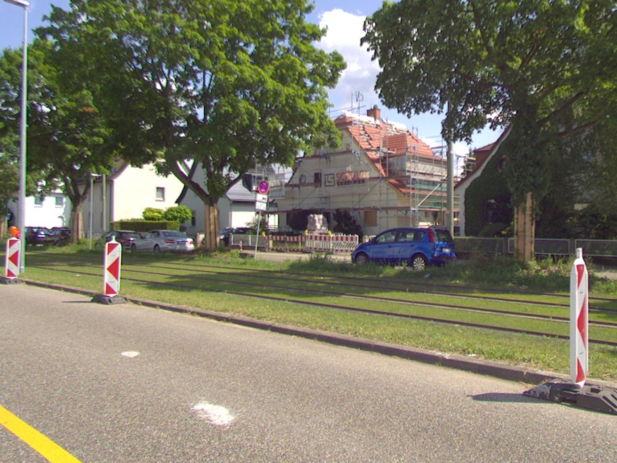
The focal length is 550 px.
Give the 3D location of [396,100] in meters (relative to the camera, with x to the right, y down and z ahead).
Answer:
(2.79, -4.00, 16.92)

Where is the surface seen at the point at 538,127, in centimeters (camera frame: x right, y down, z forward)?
(681, -298, 1551)

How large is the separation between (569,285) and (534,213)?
3253 millimetres

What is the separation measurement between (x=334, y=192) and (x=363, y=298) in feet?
91.7

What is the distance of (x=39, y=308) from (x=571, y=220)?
2132cm

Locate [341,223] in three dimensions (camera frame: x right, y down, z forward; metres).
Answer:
(2.31, -0.53, 37.72)

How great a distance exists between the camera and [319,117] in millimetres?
26634

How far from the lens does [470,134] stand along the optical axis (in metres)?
18.4

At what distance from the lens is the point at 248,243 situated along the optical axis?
128ft

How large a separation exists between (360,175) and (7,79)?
22951 mm

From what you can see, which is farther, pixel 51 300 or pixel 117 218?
pixel 117 218

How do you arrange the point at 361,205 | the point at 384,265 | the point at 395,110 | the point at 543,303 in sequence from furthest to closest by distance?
the point at 361,205 → the point at 384,265 → the point at 395,110 → the point at 543,303

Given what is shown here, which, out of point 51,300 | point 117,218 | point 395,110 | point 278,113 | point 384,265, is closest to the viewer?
point 51,300

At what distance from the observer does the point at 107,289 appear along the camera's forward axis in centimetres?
1393

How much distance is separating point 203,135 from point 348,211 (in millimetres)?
16270

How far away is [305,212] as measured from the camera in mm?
43124

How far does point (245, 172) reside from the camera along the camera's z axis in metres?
28.6

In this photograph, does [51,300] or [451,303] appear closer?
[451,303]

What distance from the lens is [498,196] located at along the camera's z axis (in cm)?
3049

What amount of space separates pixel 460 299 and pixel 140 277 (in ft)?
37.0

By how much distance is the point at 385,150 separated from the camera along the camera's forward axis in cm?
4024

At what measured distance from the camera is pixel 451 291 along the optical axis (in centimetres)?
1325

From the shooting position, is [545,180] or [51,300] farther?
[545,180]
